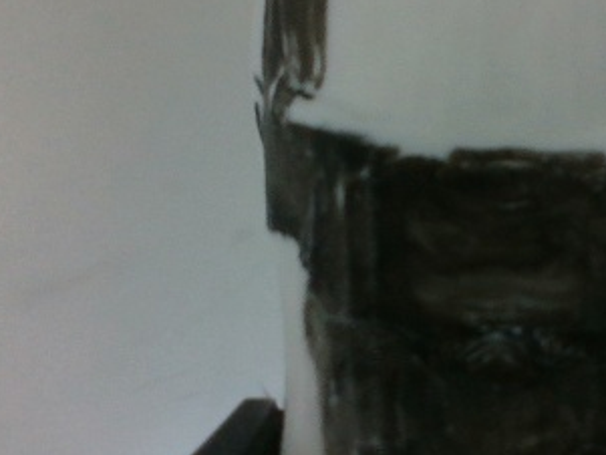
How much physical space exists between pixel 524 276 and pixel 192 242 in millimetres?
68

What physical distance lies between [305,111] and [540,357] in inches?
1.19

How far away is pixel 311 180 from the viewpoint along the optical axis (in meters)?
0.082

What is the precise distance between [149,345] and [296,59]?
7.3cm

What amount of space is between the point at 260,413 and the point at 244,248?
3.1 centimetres

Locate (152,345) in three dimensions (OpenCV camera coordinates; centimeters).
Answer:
(-2.3, 1.8, 14.3)

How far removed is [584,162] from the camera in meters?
0.077

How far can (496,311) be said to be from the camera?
0.255 feet

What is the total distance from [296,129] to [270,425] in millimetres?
41

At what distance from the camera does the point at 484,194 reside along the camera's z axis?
77mm

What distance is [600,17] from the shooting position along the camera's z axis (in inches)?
2.97

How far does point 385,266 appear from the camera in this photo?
7.9 cm

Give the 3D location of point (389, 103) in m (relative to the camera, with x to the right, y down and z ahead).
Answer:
(0.007, -0.011, 0.078)

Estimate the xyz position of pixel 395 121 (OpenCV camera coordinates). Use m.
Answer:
(0.008, -0.009, 0.078)

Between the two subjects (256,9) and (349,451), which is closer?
(349,451)

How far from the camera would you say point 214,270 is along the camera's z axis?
5.38 inches

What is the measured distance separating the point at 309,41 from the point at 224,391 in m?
0.077

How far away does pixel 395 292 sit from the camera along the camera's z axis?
7.9 centimetres

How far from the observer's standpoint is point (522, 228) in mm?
77

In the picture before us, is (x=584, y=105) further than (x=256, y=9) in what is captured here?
No

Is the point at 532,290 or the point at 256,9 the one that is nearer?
the point at 532,290
